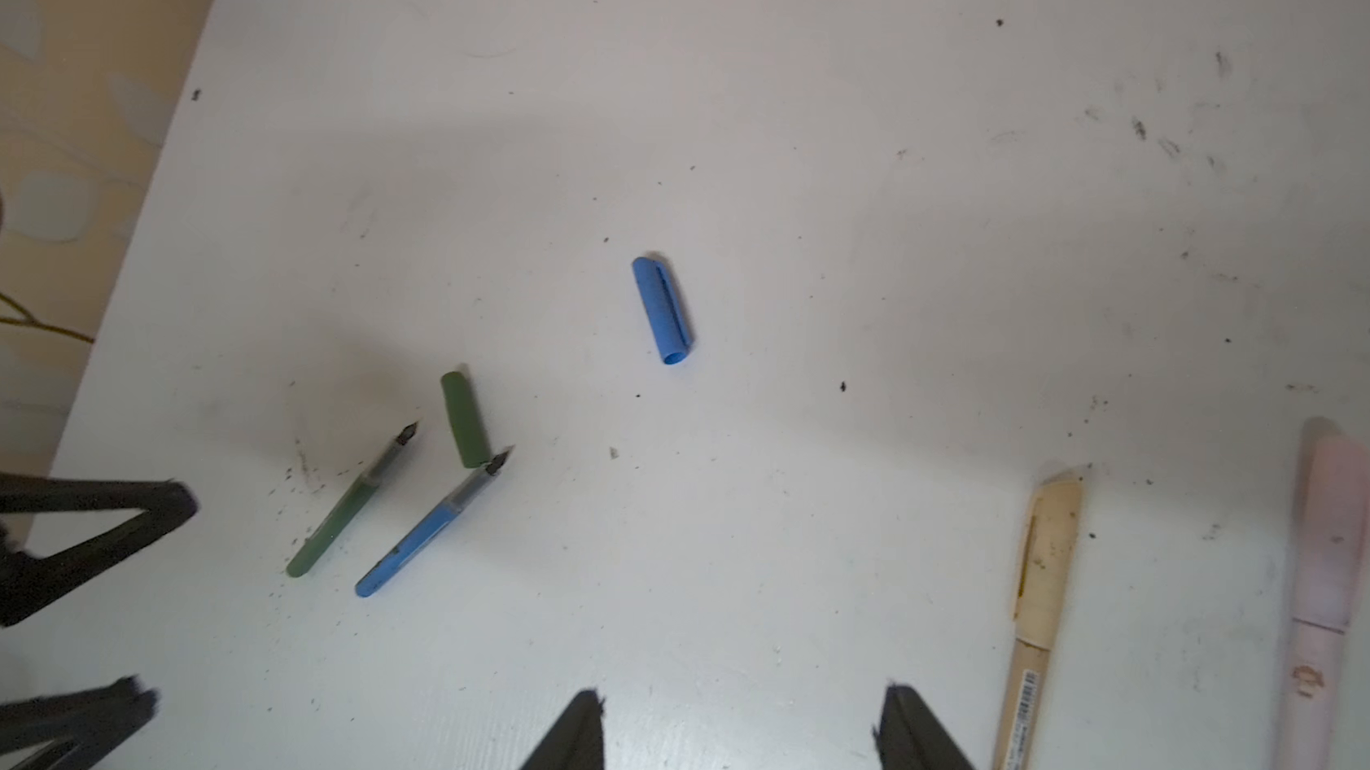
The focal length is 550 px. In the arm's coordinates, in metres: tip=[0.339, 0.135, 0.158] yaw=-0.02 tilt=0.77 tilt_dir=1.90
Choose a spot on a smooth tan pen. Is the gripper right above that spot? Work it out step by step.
Smooth tan pen: at (1035, 638)
Spot straight below the gripper: (849, 624)
Error right in the picture ≈ 0.069 m
Error up in the picture ≈ -0.002 m
Picture right, in the arm's axes = (cos(yaw), sin(yaw)) = (cos(-0.02), sin(-0.02)) = (1.000, -0.020)
Picture up, in the arm's axes = (-sin(yaw), cos(yaw)) = (0.020, 1.000)
Move = error right × picture right + error up × picture up = 0.069 × (1.000, -0.020) + (-0.002) × (0.020, 1.000) = (0.069, -0.003) m
Goal = tip + move = (0.339, 0.135) + (0.069, -0.003) = (0.408, 0.132) m
Length of the move = √(0.069² + (-0.003)²) = 0.069 m
Lined up (within 0.02 m)? 0.069 ≥ 0.02, so no
